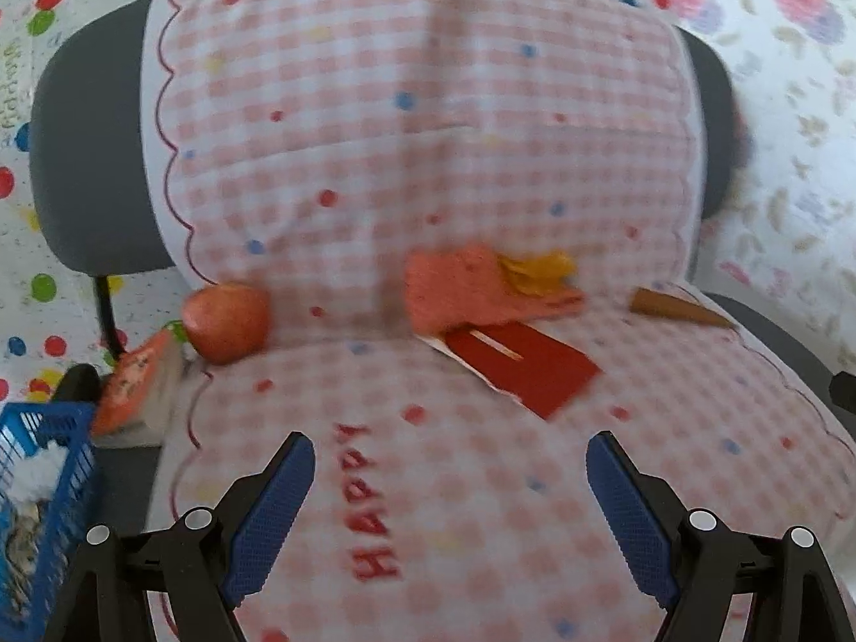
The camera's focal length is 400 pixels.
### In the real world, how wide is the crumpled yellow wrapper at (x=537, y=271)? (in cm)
Roughly 4.1 centimetres.

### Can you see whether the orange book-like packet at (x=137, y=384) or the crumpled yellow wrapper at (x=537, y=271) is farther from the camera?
The more distant is the crumpled yellow wrapper.

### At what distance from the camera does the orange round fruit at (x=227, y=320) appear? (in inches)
Close to 11.4 inches.

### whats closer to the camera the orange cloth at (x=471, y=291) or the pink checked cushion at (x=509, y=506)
The pink checked cushion is closest.

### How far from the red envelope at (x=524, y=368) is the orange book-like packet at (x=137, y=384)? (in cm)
Somewhere around 30.7 centimetres.

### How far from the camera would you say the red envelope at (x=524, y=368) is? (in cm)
Maybe 29.9 centimetres.

